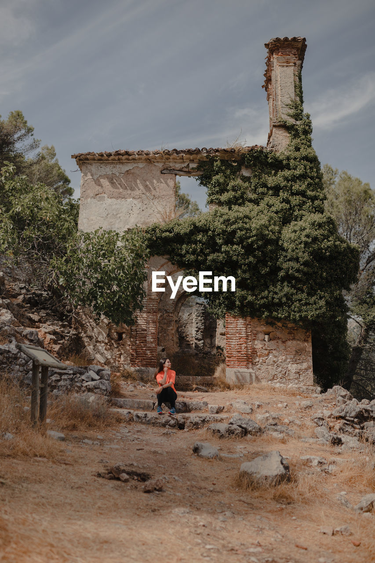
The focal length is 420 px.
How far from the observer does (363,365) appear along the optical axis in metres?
20.5

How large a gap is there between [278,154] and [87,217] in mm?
7012

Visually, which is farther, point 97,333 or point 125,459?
point 97,333

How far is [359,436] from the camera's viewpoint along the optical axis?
8.28m

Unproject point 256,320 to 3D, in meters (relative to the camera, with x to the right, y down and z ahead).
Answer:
(2.19, 1.24, 13.31)

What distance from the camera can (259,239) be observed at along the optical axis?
1305cm

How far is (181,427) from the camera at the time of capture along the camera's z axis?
27.8 feet

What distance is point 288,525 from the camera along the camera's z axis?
4062 mm

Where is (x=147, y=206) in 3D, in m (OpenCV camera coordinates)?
(-1.41, -2.60, 14.72)

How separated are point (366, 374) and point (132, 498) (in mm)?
19241

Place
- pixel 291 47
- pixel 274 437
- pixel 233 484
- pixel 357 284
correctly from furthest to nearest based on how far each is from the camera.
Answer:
1. pixel 357 284
2. pixel 291 47
3. pixel 274 437
4. pixel 233 484

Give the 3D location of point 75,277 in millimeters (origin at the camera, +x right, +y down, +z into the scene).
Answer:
(-3256, -122, 12312)

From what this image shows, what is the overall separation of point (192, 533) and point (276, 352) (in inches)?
390

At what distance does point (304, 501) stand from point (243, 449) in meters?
2.02

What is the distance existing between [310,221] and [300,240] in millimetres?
766

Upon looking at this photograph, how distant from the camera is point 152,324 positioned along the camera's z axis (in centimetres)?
1379

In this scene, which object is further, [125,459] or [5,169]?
[5,169]

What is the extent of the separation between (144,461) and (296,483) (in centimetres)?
199

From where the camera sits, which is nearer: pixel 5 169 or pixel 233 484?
pixel 233 484

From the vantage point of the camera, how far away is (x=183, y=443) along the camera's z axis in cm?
703

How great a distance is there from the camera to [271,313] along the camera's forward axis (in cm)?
1305

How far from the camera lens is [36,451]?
503 centimetres

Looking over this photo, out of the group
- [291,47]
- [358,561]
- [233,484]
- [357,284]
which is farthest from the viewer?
[357,284]
